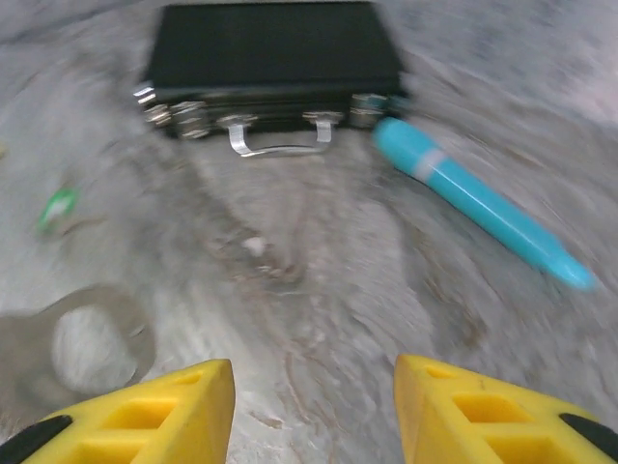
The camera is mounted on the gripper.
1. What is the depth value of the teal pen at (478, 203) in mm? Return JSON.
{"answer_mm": 350}
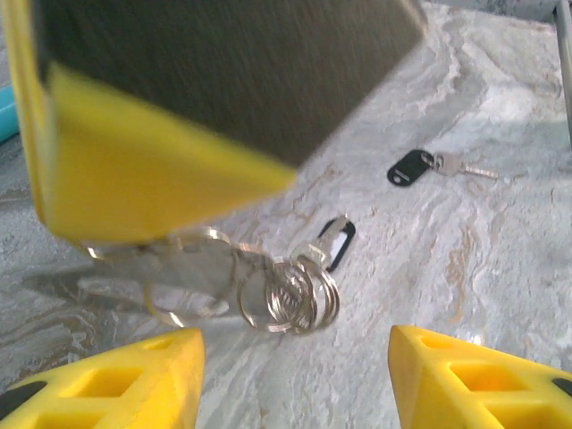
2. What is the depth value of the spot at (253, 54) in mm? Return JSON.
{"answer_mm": 41}
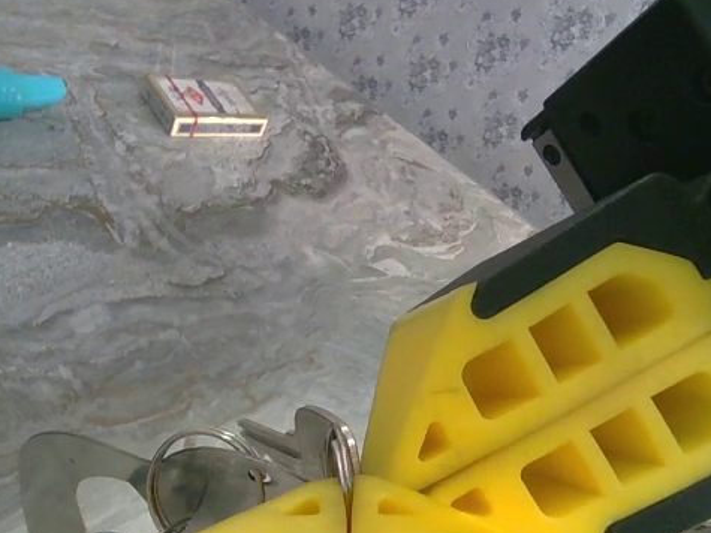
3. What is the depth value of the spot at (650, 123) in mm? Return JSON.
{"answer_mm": 113}
